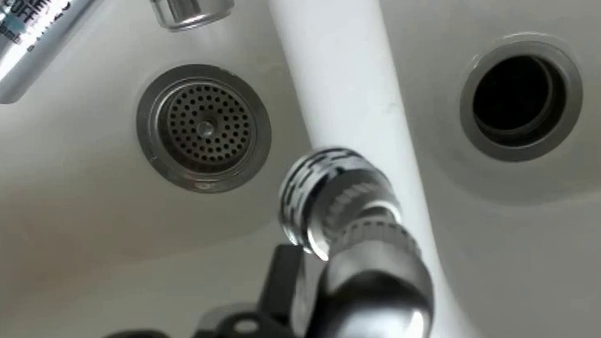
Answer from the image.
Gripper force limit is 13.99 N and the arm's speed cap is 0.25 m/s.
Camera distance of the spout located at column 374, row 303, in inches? 5.5
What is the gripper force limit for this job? 13.99 N
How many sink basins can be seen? There are two basins.
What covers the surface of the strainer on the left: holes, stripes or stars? Holes
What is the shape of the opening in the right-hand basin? Round
